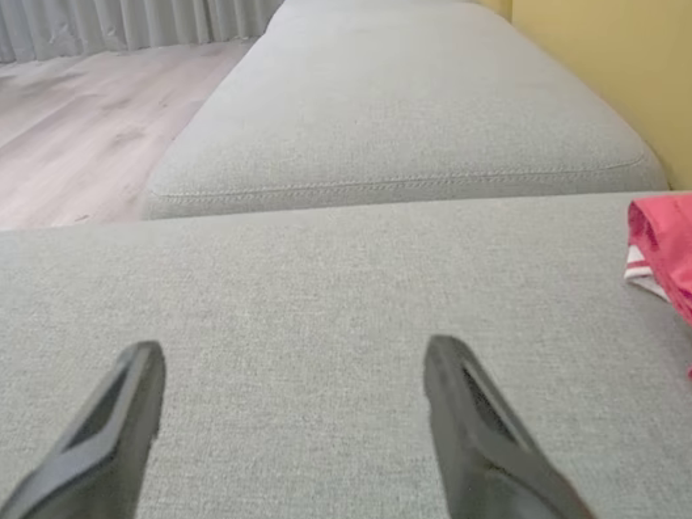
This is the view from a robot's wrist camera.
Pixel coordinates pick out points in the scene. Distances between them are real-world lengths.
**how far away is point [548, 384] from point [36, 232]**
About 42.3 centimetres.

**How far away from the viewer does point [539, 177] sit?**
About 64.4 centimetres.

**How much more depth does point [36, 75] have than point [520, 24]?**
About 194.7 centimetres.

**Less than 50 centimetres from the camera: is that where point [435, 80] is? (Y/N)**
N.

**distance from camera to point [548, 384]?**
About 28.4 centimetres.

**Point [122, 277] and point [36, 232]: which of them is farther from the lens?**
Point [36, 232].

